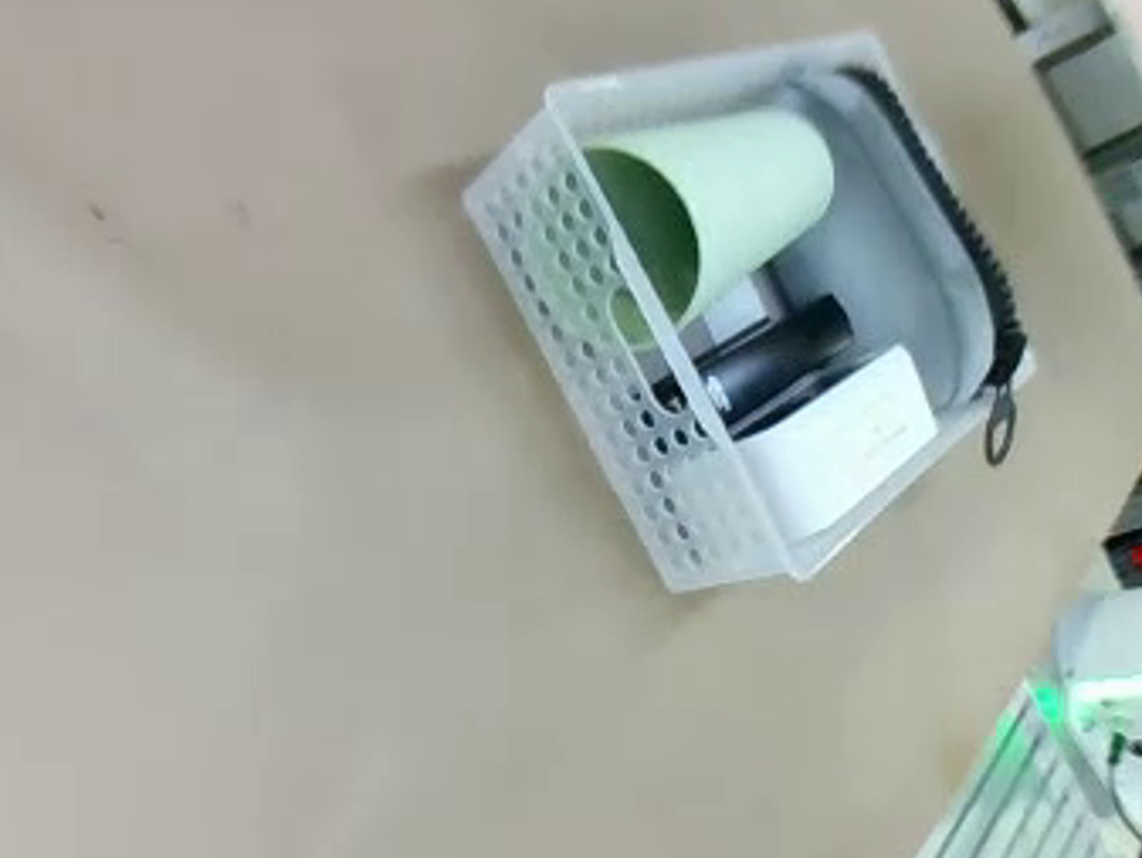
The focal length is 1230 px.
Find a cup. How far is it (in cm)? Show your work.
Position in the image: (720, 191)
Edge pixels: (691, 123), (765, 264)
Size in the image = √((765 - 691)² + (264 - 123)²) = 159 px
Real size ≈ 6.8 cm
Distance from the camera = focal length · real size / size in the image = 1230 · 6.8 / 159 = 52.6 cm
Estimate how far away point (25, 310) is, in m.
0.352
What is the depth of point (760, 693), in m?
0.554
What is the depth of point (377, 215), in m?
0.464
